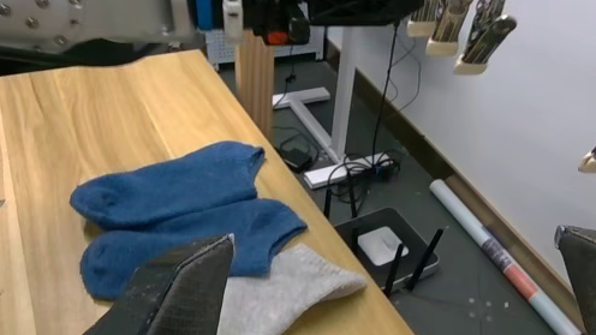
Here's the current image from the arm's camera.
- I'd like the real length of the blue sock at column 214, row 175, please.
a: 10.6 centimetres
b: 17.6 centimetres
c: 6.4 centimetres
- b
- What depth would a depth sensor at the camera report for the blue sock at column 214, row 175?
a: 29.0 centimetres
b: 47.1 centimetres
- b
